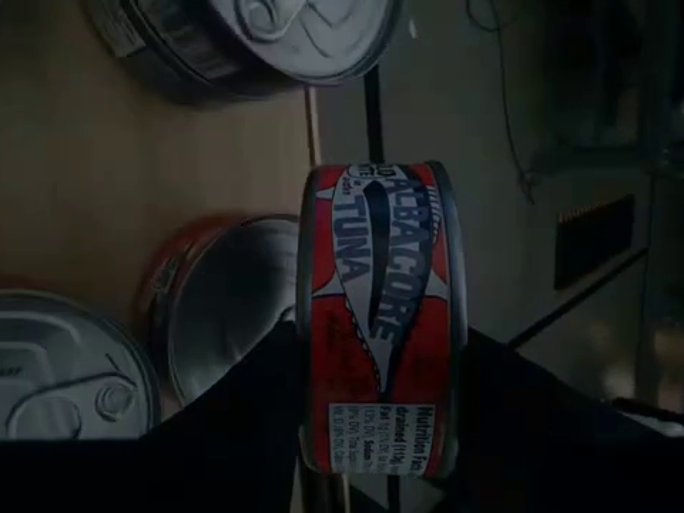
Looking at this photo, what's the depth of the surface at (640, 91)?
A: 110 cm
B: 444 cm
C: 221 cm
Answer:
C
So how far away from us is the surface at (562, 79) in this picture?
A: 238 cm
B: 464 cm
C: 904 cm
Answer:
A
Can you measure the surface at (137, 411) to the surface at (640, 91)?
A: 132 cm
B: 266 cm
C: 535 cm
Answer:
B
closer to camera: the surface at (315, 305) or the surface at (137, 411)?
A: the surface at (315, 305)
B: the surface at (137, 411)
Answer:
A
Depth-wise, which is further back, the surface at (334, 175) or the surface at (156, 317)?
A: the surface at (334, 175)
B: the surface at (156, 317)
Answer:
B
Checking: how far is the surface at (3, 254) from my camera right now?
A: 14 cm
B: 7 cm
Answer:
A
